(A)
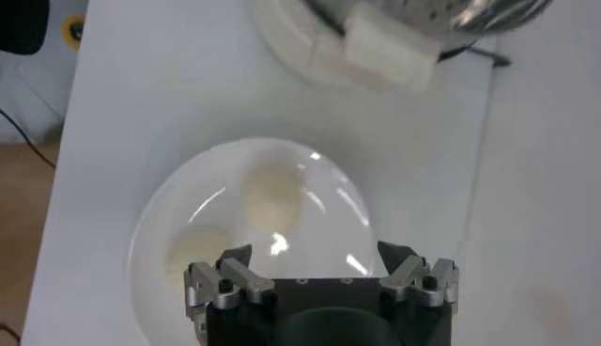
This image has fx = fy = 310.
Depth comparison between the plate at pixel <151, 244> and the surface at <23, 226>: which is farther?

surface at <23, 226>

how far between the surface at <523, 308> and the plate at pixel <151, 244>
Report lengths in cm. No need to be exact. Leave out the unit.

50

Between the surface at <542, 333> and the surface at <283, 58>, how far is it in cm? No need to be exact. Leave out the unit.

50

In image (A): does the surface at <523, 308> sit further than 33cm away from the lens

Yes

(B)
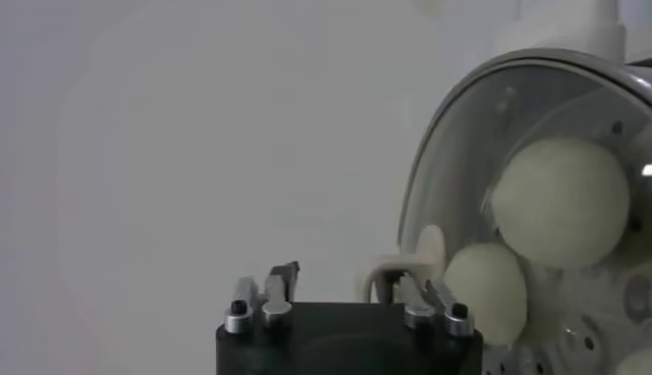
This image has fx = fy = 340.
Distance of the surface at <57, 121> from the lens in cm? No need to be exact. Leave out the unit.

47

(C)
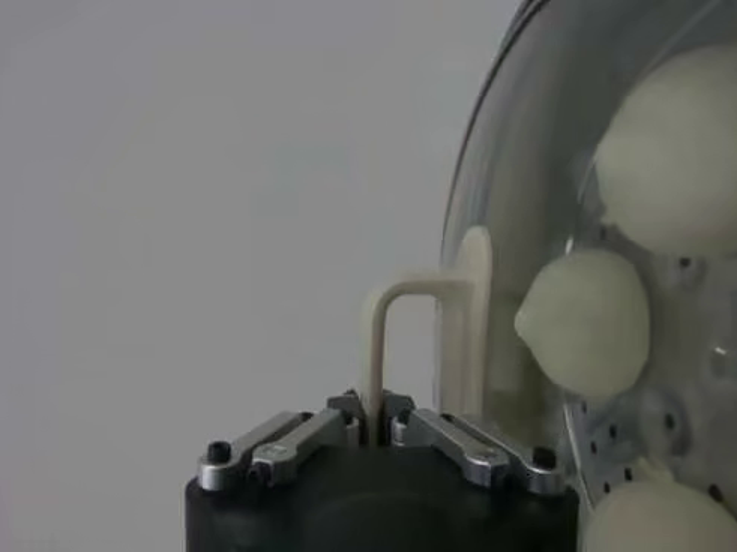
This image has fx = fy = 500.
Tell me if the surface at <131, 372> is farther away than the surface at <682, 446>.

Yes

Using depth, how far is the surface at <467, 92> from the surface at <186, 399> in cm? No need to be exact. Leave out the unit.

40

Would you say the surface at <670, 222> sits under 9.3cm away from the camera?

No

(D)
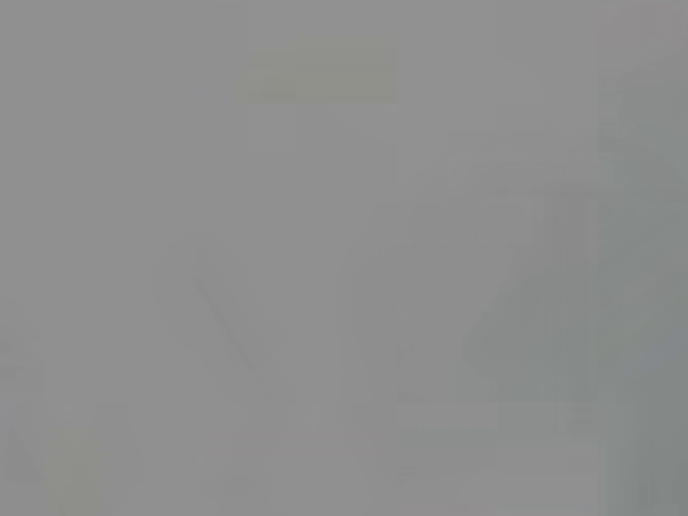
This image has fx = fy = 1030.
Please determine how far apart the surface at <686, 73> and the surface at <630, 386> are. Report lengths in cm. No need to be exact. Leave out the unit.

21

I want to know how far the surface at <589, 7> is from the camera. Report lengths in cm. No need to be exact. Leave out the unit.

72

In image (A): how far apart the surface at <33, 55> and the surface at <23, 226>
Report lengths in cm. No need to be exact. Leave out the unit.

54

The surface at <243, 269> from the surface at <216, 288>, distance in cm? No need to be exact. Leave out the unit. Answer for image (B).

5

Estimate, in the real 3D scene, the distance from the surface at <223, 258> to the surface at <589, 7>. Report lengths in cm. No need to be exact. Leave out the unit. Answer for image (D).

29

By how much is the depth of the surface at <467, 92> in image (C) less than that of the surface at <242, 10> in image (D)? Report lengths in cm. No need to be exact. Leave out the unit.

24

